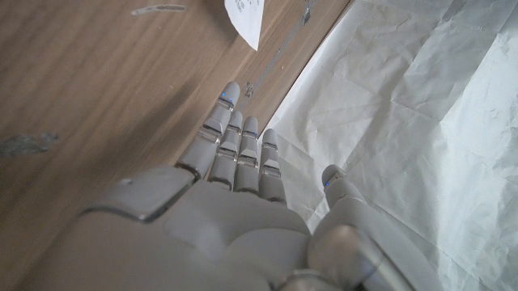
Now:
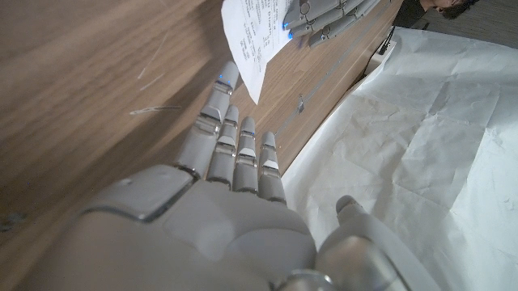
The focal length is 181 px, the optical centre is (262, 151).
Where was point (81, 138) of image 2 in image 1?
[86, 46]
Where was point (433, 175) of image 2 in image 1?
[432, 90]
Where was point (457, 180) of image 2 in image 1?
[454, 93]
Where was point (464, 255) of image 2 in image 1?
[443, 159]
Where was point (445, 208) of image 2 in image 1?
[436, 121]
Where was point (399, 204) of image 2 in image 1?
[394, 121]
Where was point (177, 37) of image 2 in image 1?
out of view
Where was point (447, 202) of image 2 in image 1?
[439, 115]
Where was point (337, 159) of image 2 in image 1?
[338, 80]
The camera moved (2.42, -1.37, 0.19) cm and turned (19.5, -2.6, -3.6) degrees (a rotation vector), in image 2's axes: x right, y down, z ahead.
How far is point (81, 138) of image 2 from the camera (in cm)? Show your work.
In image 1: (86, 46)
Lens distortion: small, but non-square pixels can throw off triangulation
Estimated depth: about 10.9 cm
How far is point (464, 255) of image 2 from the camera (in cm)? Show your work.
In image 1: (443, 159)
Lens distortion: small, but non-square pixels can throw off triangulation
Estimated depth: about 36.3 cm
